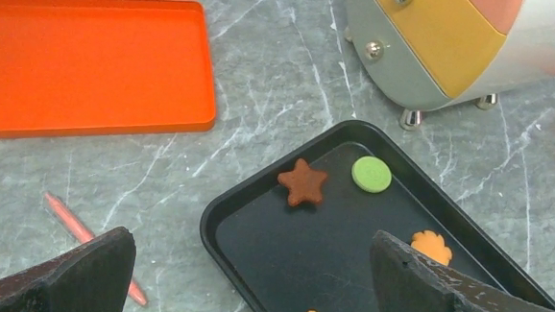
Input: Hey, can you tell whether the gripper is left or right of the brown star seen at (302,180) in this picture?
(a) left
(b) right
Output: (a)
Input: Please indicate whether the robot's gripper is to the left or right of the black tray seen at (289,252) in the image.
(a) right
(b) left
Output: (b)
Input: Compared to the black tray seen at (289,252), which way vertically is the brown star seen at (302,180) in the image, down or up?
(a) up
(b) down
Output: (a)
